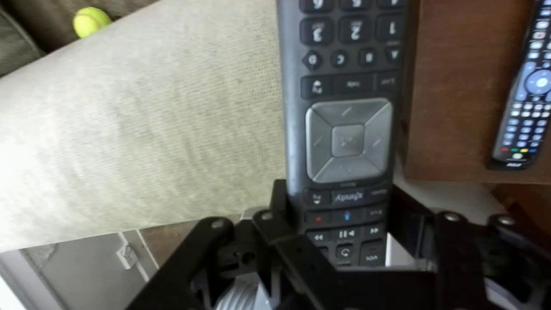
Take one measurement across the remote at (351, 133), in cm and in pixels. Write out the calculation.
True size ~ 4.7 cm
Opposite edges: (285, 133), (394, 133)
Size in the image = 394 - 285 = 109 px
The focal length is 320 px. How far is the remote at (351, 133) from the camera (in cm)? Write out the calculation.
Depth = focal length * true size / size in the image = 320 * 4.7 / 109 = 13.8 cm
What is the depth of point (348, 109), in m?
0.131
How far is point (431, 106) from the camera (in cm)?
38.5
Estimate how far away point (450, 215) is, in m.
0.127
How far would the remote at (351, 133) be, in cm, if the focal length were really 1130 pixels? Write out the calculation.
Depth = focal length * true size / size in the image = 1130 * 4.7 / 109 = 48.7 cm
